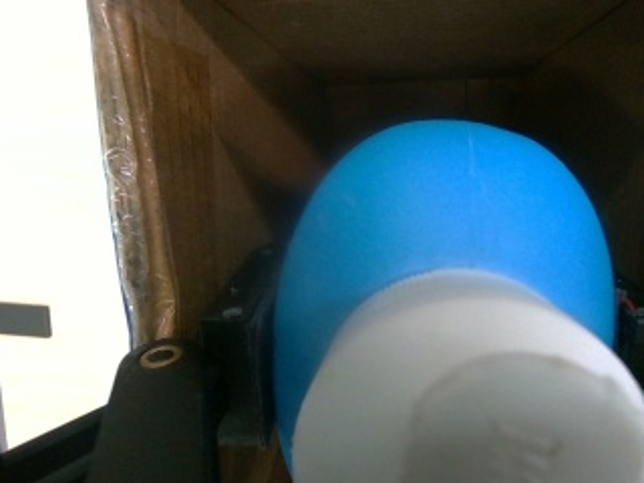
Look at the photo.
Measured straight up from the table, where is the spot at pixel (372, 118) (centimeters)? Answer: approx. 0.0 centimetres
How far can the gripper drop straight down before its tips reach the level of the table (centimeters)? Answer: approx. 12.3 centimetres
